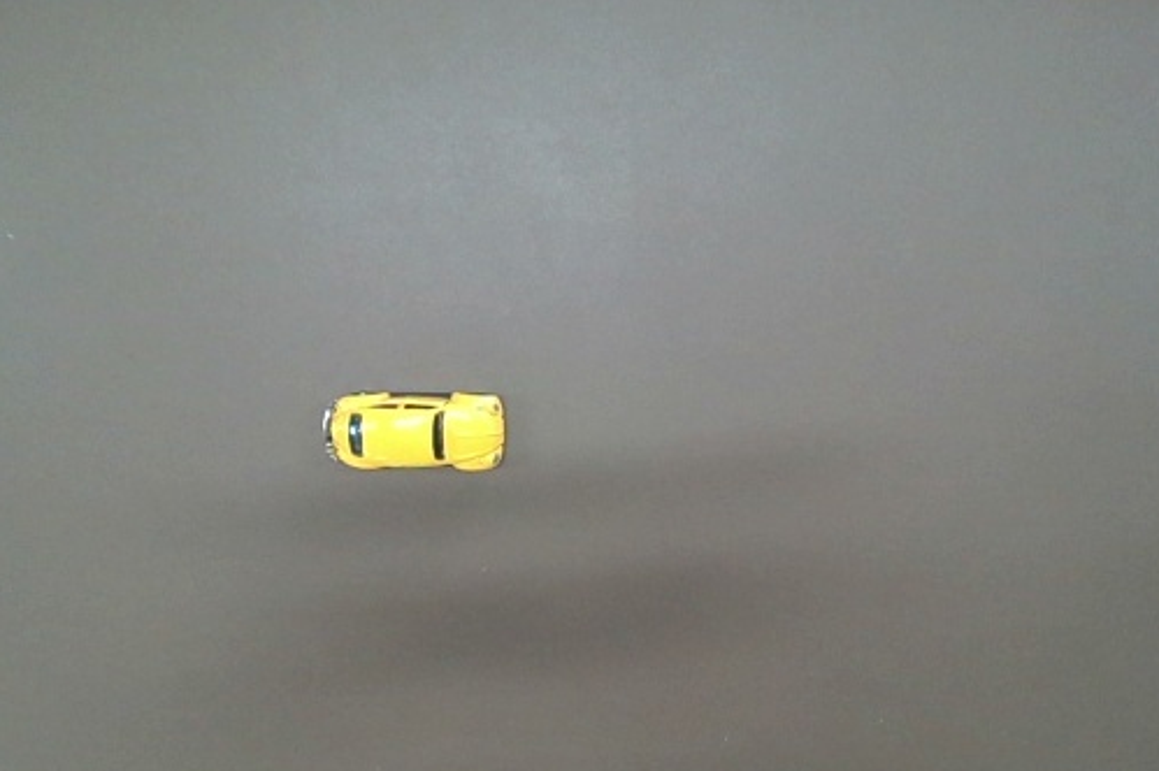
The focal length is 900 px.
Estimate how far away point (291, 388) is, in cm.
56.3
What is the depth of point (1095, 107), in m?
0.543
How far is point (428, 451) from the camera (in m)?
0.539
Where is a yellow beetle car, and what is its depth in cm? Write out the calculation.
Location: (384, 430)
Opposite edges: (323, 428), (504, 432)
Apparent span = √((504 - 323)² + (432 - 428)²) = 181 px
Actual span ≈ 11.0 cm
Depth = focal length · actual span / apparent span = 900 · 11.0 / 181 = 54.7 cm
